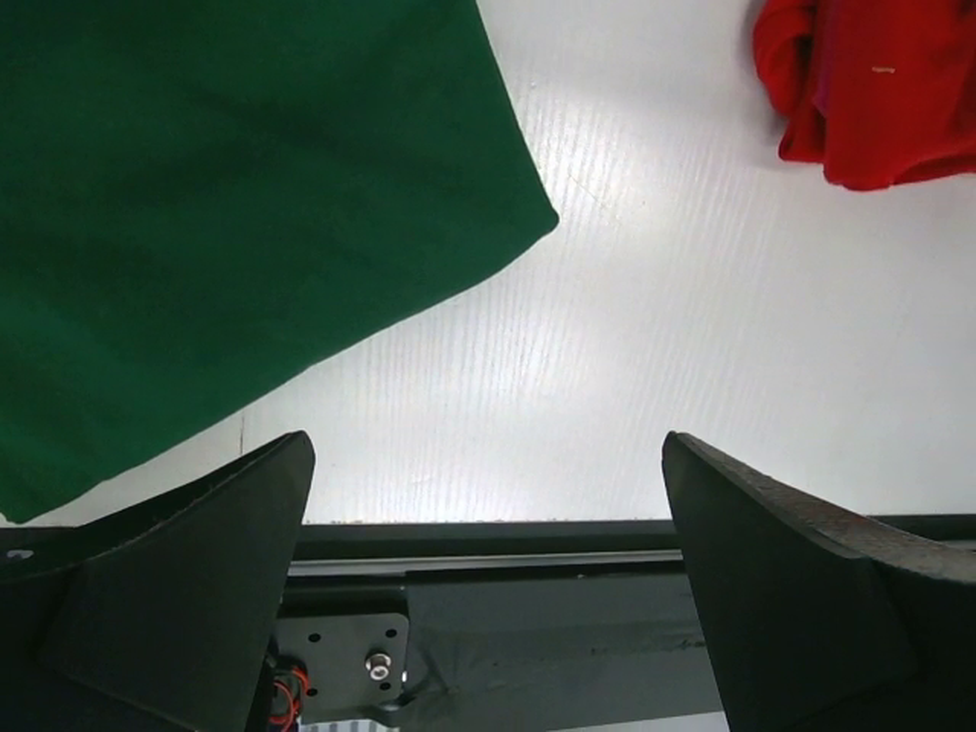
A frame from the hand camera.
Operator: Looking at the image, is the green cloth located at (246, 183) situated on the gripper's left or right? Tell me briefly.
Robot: Confirmed: left.
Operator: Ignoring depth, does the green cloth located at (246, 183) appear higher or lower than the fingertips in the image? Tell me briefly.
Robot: The green cloth located at (246, 183) is higher in the image.
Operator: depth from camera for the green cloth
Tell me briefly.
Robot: About 205 millimeters.
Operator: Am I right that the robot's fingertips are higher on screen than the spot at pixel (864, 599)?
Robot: Yes.
